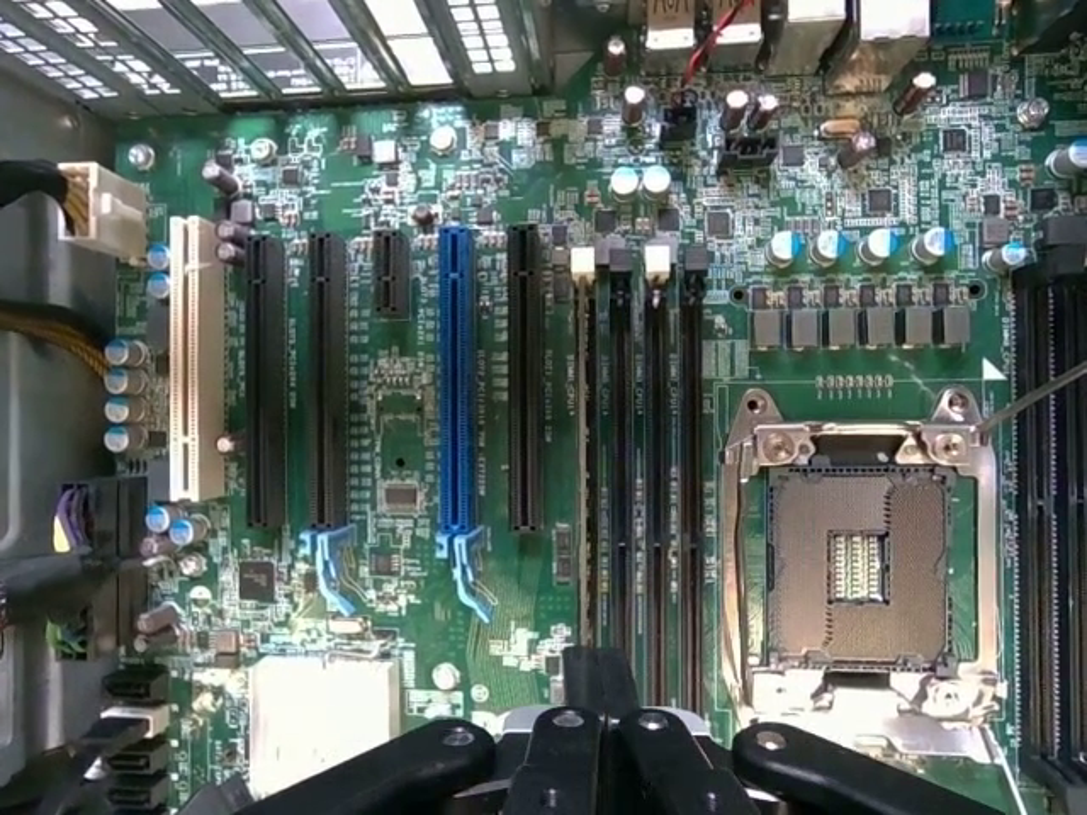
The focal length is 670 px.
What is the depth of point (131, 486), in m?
0.208
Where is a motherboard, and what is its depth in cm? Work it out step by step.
Position in the image: (632, 360)
Edge pixels: (107, 415), (1072, 415)
Size in pixels = 1072 − 107 = 965 px
Physical size ≈ 28.4 cm
Depth = focal length × physical size / size in pixels = 670 × 28.4 / 965 = 19.7 cm
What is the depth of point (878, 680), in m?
0.190
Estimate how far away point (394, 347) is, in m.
0.208
